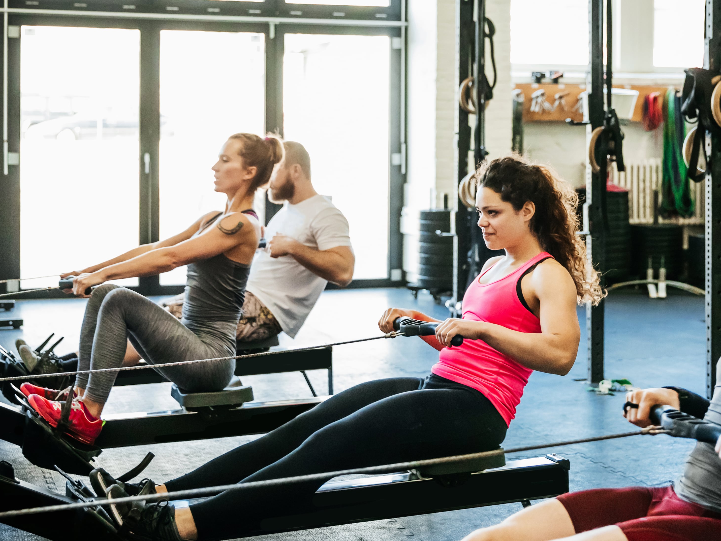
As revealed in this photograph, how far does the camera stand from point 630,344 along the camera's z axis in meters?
6.44

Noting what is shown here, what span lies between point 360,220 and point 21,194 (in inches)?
104

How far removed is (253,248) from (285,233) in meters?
0.69

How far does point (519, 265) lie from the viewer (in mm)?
2592

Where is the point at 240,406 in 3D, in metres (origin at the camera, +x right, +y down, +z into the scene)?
(-0.35, 0.40, 3.41)

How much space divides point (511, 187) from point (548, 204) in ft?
0.33

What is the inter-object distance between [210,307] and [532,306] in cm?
123

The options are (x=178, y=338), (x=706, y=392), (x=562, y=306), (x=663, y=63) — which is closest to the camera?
(x=562, y=306)

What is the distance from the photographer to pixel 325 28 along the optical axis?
920 cm

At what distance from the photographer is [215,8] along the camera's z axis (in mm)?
8954

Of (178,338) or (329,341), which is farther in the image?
(329,341)

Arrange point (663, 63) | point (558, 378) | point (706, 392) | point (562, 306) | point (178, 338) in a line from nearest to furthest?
point (562, 306) → point (178, 338) → point (706, 392) → point (558, 378) → point (663, 63)

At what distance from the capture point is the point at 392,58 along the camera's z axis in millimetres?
9423

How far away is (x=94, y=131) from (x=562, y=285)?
22.6 ft

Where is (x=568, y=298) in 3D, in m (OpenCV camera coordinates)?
(0.45, 0.06, 2.47)

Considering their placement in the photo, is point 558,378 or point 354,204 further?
point 354,204

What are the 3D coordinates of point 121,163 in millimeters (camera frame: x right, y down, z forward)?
(-1813, -811, 8893)

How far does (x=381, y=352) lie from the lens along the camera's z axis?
628 cm

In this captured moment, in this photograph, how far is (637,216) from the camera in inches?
375

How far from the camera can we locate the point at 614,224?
907cm

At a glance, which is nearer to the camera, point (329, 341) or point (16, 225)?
point (329, 341)

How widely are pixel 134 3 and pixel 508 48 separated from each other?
2881 millimetres

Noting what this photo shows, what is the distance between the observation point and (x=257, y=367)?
4.19m
